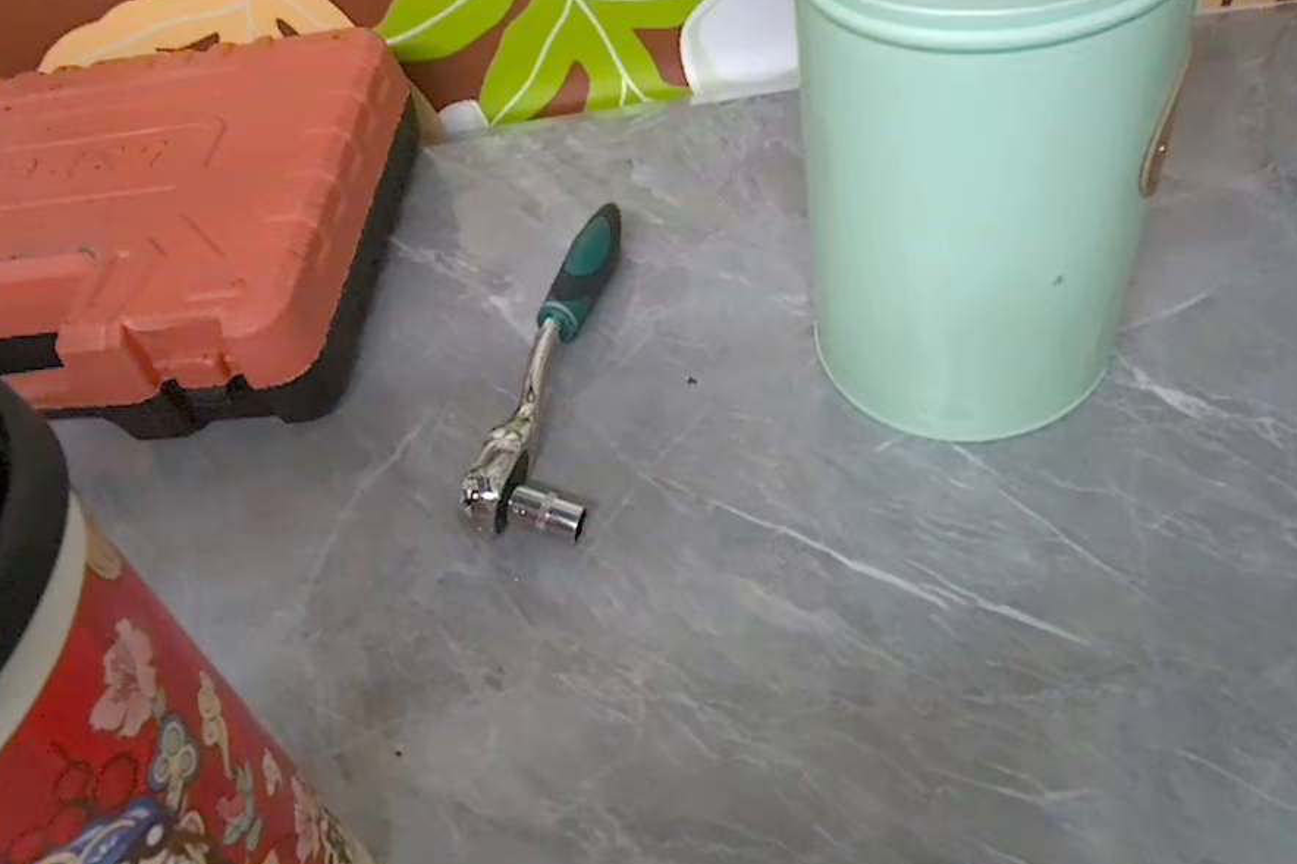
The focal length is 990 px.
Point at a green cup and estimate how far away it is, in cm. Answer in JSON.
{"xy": [986, 62], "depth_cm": 23.4}
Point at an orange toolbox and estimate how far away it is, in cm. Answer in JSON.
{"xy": [126, 228], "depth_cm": 38.9}
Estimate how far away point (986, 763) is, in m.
0.270
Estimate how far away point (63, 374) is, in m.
0.367
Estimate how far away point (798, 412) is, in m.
0.354
